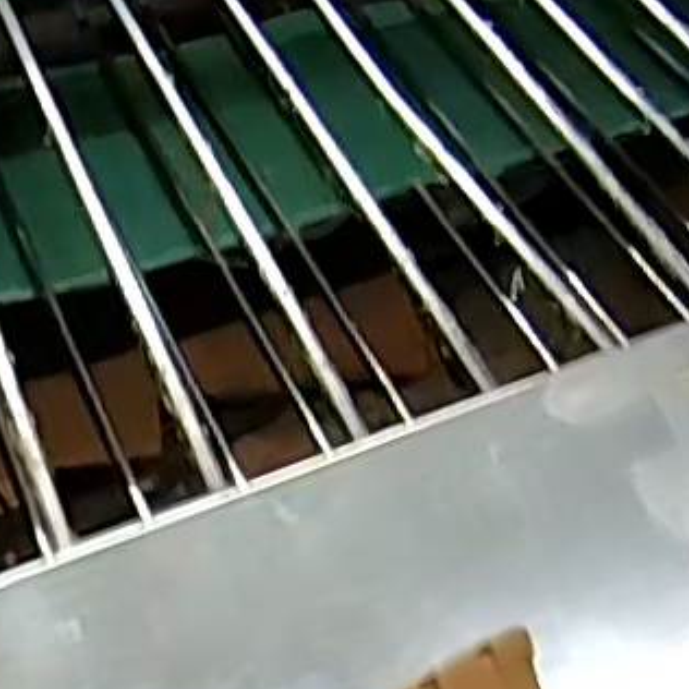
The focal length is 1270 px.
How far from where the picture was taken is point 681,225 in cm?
114.0

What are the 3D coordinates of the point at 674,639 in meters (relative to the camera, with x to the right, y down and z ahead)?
(0.129, 0.113, 0.507)

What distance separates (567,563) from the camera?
1.715ft

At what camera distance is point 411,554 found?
0.525 metres

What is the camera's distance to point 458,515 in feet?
1.752

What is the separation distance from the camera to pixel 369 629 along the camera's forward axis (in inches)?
19.90

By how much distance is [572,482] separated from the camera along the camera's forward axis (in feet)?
1.811

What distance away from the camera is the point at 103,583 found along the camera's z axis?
507 millimetres

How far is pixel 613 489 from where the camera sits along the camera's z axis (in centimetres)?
55.5

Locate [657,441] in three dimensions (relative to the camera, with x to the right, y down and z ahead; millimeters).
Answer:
(141, 43, 575)

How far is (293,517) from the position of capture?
0.535 m

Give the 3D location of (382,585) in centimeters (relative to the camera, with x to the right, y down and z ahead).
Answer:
(1.6, 9.4, 51.8)

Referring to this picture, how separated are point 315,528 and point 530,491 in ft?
0.301
